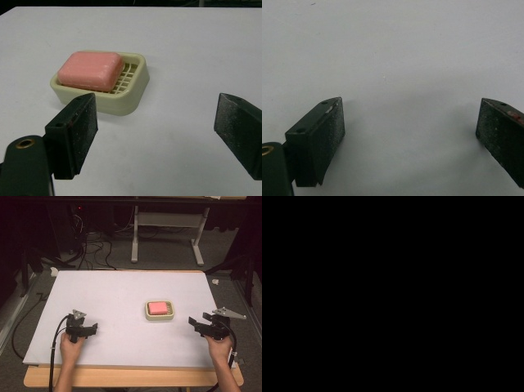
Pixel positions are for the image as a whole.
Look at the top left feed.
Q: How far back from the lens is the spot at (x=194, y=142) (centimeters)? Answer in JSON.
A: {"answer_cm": 18.3}
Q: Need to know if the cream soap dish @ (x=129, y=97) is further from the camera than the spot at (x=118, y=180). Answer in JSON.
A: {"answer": true}
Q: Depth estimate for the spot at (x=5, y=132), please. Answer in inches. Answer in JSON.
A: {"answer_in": 9.8}
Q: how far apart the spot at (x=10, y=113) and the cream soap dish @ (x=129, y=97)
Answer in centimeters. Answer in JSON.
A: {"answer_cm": 19.0}
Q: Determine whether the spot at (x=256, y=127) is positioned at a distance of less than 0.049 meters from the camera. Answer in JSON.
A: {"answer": false}
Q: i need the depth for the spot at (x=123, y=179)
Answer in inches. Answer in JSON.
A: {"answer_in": 6.9}
